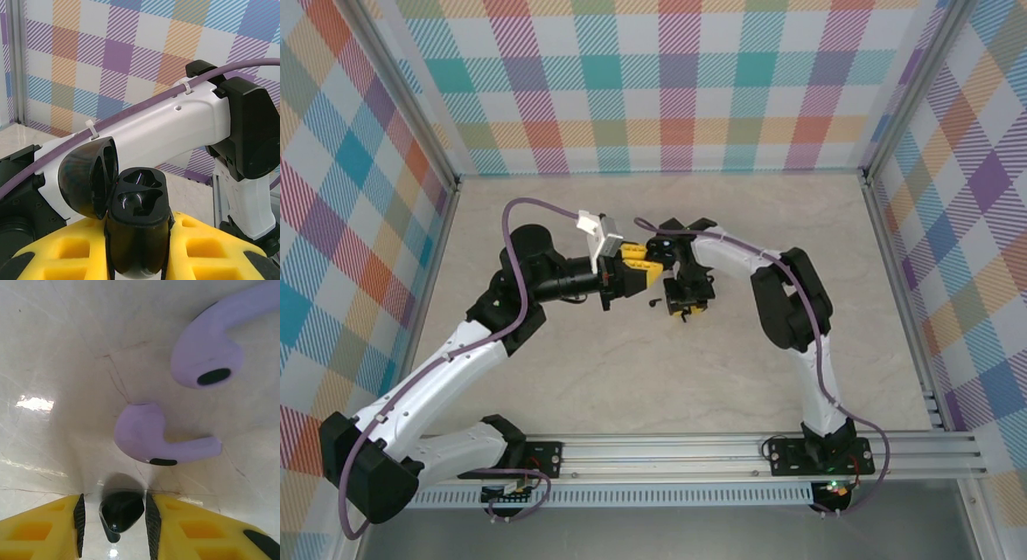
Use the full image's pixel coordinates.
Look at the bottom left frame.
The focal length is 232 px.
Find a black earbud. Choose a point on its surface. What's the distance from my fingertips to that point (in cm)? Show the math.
Where the fingertips would meet: at (114, 506), depth: about 9.3 cm
Black earbud: at (122, 506), depth: about 8.8 cm
Forward = object depth - fingertip depth = 8.8 - 9.3 = -0.5 cm
Right of the fingertips: about 0.3 cm
Down from the fingertips: about -0.2 cm
Total distance = sqrt(forward^2 + right^2 + down^2) = sqrt((-0.5)^2 + 0.3^2 + (-0.2)^2) = 0.6 cm
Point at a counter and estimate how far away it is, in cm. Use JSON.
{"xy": [31, 336], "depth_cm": 6.3}
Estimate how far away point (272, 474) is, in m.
0.08
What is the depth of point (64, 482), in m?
0.09
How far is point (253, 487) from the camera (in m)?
0.08
